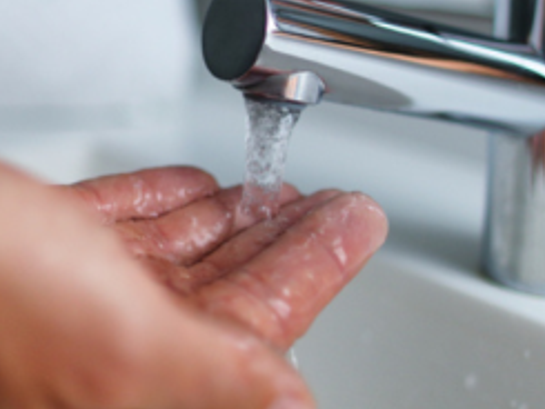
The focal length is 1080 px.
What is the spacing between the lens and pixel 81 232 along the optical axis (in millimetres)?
275

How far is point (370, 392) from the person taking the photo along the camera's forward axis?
53 cm

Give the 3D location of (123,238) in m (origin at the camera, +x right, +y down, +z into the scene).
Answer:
(-0.06, 0.01, 0.42)

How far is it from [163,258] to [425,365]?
14 cm

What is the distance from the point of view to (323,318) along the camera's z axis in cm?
55

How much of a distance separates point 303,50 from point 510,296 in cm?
17

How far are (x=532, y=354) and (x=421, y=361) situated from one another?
0.06 meters

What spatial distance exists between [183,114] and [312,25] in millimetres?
487

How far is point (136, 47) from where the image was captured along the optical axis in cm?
77

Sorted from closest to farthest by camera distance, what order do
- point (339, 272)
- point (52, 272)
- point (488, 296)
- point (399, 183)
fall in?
point (52, 272) → point (339, 272) → point (488, 296) → point (399, 183)

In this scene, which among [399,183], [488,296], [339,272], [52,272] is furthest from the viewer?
[399,183]

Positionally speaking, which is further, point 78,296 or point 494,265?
point 494,265

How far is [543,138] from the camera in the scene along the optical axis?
465mm

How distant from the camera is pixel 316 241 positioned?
0.39 meters

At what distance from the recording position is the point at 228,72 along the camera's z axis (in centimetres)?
37

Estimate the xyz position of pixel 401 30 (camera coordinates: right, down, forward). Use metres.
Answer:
(0.04, -0.06, 0.39)

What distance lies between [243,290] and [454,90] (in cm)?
11

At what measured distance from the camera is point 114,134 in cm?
77

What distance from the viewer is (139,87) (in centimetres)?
79

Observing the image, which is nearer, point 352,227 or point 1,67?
point 352,227

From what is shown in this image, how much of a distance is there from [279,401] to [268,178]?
15cm

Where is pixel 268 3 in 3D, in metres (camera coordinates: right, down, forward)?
(0.00, -0.06, 0.35)

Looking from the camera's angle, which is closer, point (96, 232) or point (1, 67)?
point (96, 232)
